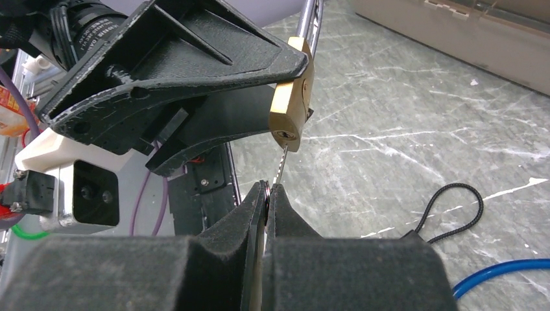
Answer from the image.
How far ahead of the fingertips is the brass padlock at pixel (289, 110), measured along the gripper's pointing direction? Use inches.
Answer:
0.9
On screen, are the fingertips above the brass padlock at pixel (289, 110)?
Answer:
no
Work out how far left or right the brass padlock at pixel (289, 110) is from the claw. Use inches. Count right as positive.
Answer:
0.4
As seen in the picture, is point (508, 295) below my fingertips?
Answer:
yes
